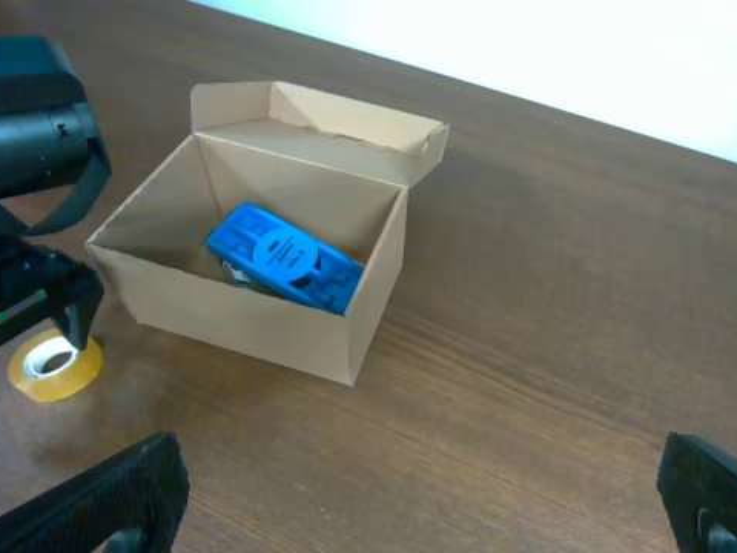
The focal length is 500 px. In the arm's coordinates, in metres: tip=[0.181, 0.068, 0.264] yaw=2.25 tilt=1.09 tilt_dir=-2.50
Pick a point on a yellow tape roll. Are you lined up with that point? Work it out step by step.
Yellow tape roll: at (51, 384)
Going straight down, the gripper lands: below the image
Error right in the image ≈ -0.256 m
Error up in the image ≈ 0.127 m
Image right, in the arm's axes = (cos(yaw), sin(yaw)) = (cos(2.25), sin(2.25)) = (-0.628, 0.778)
Image up, in the arm's axes = (-sin(yaw), cos(yaw)) = (-0.778, -0.628)
Move = error right × image right + error up × image up = -0.256 × (-0.628, 0.778) + 0.127 × (-0.778, -0.628) = (0.062, -0.279) m
Goal = tip + move = (0.181, 0.068) + (0.062, -0.279) = (0.243, -0.211) m
Length of the move = √(0.062² + (-0.279)²) = 0.286 m
Lined up (within 0.02 m)? 0.286 ≥ 0.02, so no
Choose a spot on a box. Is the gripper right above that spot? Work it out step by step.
Box: at (306, 152)
Going straight down, the gripper lands: below the image
Error right in the image ≈ -0.091 m
Error up in the image ≈ 0.317 m
Image right, in the arm's axes = (cos(yaw), sin(yaw)) = (cos(2.25), sin(2.25)) = (-0.628, 0.778)
Image up, in the arm's axes = (-sin(yaw), cos(yaw)) = (-0.778, -0.628)
Move = error right × image right + error up × image up = -0.091 × (-0.628, 0.778) + 0.317 × (-0.778, -0.628) = (-0.189, -0.270) m
Goal = tip + move = (0.181, 0.068) + (-0.189, -0.270) = (-0.008, -0.202) m
Length of the move = √((-0.189)² + (-0.270)²) = 0.330 m
Lined up (within 0.02 m)? 0.330 ≥ 0.02, so no
